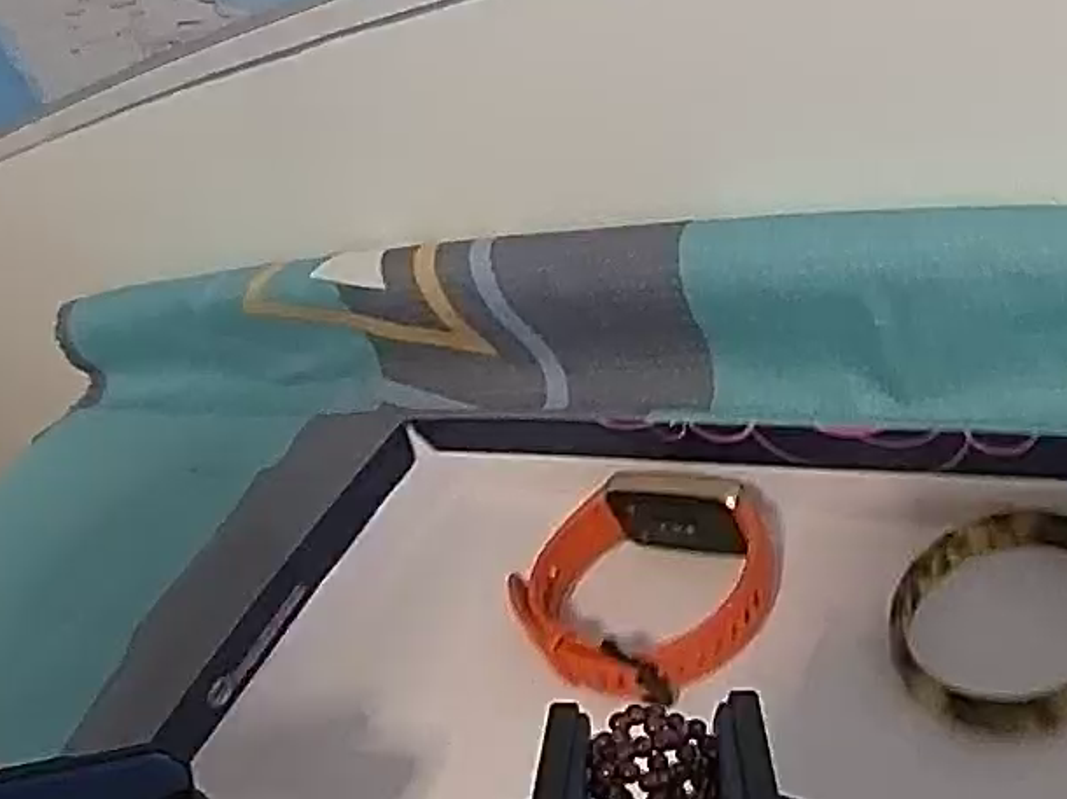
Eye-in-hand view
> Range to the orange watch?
29.5 cm.
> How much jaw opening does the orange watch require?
6.7 cm.
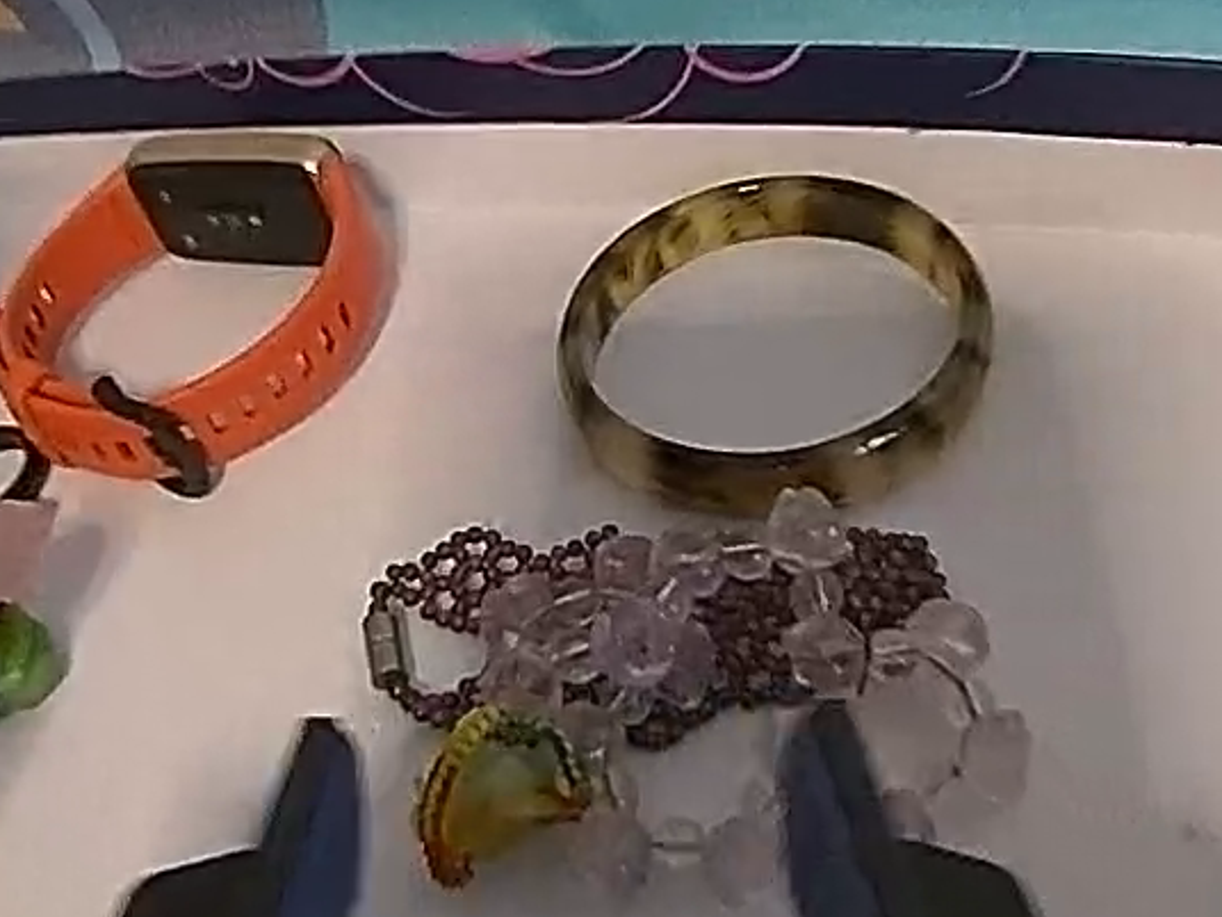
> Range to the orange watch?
23.3 cm.
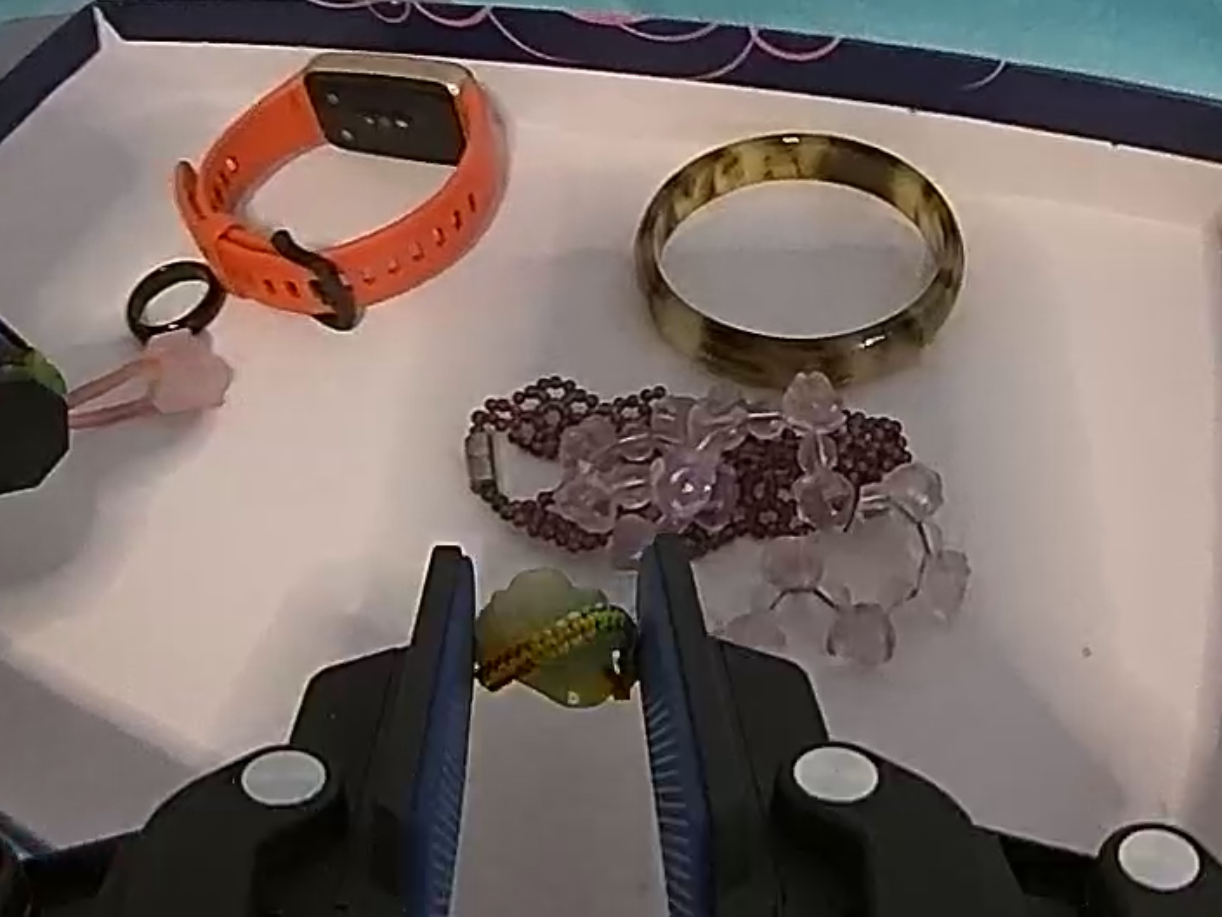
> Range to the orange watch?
23.0 cm.
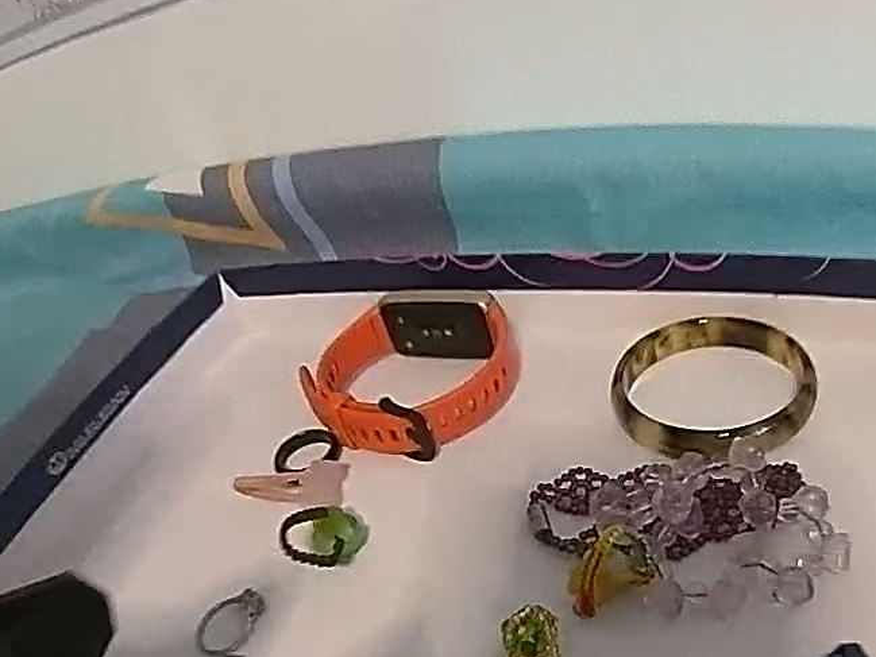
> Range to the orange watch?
28.3 cm.
